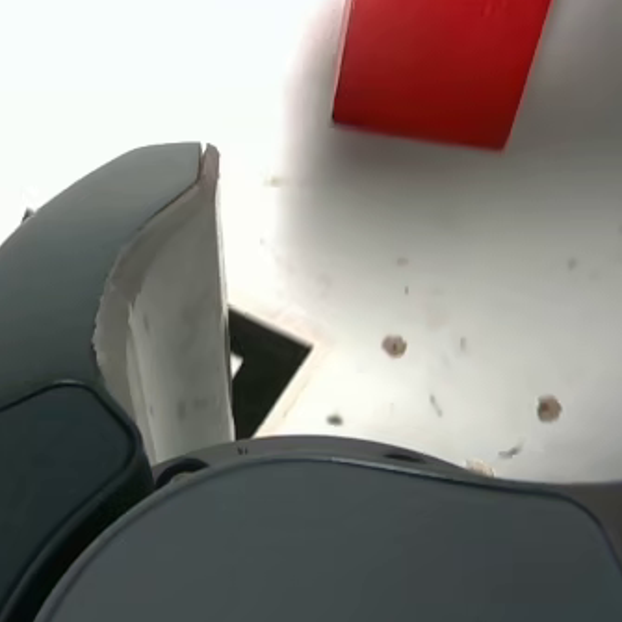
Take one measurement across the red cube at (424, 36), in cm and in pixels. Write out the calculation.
Real span ≈ 4.2 cm
Edge pixels: (342, 22), (534, 55)
Span in the image = √((534 − 342)² + (55 − 22)²) = 195 px
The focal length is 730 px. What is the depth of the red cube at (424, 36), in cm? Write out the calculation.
Distance from the camera = focal length × real span / span in the image = 730 × 4.2 / 195 = 15.7 cm
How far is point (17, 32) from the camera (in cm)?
21.3
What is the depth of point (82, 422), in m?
0.072
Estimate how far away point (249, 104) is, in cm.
21.0
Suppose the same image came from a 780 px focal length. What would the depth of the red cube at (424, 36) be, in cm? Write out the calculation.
Distance from the camera = focal length × real span / span in the image = 780 × 4.2 / 195 = 16.8 cm
